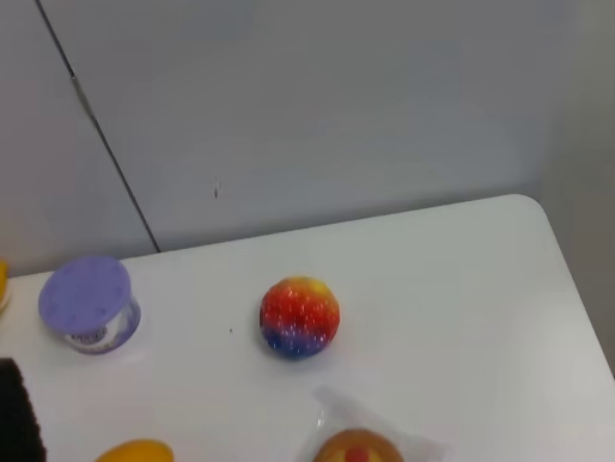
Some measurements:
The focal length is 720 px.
Does the ball @ column 299, row 307 fit in 90 mm of space side to side? Write 1 for yes and 0 for no.

1

How far away does the ball @ column 299, row 307 sit from the point where this was shot? (Unit: millimeters)

about 587 mm

